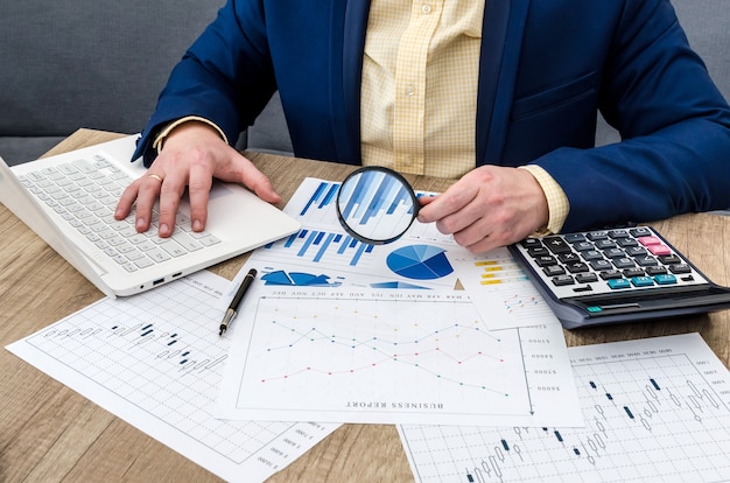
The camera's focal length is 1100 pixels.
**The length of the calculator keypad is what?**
170 millimeters

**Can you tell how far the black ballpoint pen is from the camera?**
984 millimeters

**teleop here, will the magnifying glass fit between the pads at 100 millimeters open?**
Yes

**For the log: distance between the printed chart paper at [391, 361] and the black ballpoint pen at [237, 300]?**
156 millimeters

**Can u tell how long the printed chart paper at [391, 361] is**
284 millimeters

